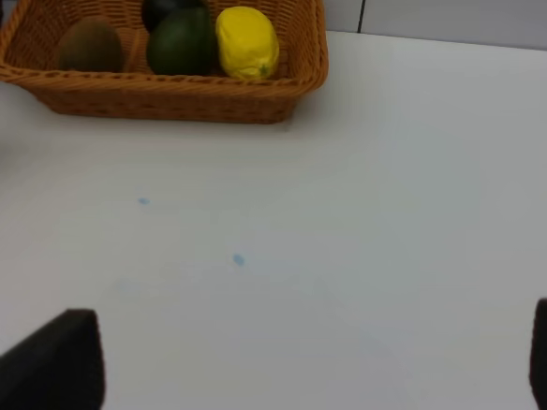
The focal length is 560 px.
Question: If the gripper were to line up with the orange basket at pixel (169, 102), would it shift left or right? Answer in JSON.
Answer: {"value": "left"}

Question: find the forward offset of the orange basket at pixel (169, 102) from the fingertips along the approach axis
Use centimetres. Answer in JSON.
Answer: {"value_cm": 41.7}

